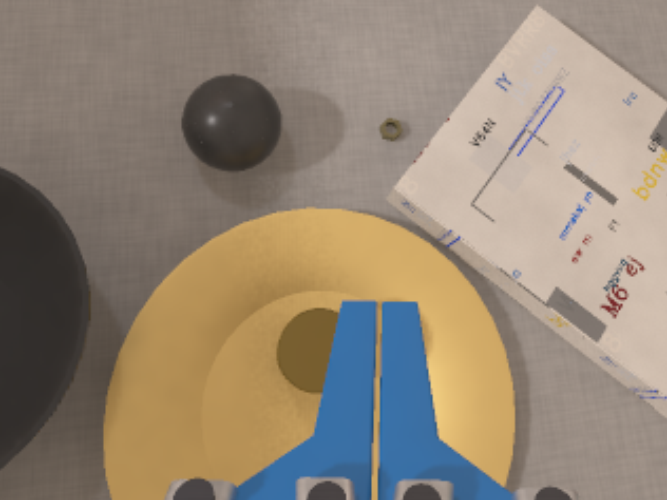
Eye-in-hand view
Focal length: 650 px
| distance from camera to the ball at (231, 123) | 0.349 m |
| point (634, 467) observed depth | 0.393 m |
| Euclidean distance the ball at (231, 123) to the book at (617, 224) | 0.239 m |
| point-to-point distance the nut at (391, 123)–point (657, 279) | 0.190 m |
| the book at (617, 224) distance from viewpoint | 0.386 m |
